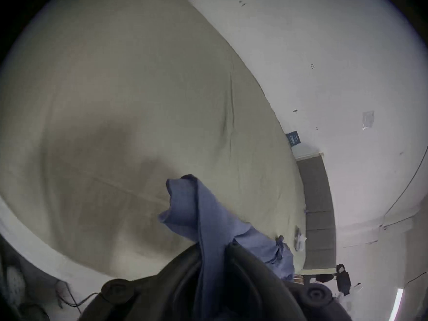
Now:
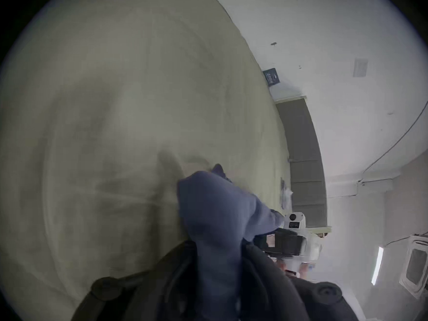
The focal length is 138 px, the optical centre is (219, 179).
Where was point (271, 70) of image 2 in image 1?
[293, 133]
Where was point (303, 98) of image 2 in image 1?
[320, 155]
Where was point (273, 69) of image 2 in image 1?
[295, 132]
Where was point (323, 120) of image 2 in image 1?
[340, 171]
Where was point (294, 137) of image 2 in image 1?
[311, 191]
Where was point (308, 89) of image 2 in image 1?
[325, 146]
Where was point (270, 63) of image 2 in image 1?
[292, 127]
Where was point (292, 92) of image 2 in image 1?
[311, 151]
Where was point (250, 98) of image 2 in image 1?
[271, 172]
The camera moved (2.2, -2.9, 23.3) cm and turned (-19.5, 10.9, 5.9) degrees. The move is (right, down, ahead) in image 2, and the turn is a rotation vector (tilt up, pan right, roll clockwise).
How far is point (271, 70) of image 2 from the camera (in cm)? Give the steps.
Same point in image 1: (293, 133)
Lens distortion: too large to triangulate
Estimated depth ≈ 83.5 cm
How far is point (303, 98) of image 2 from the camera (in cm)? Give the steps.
Same point in image 1: (320, 155)
Lens distortion: too large to triangulate
Estimated depth ≈ 99.1 cm
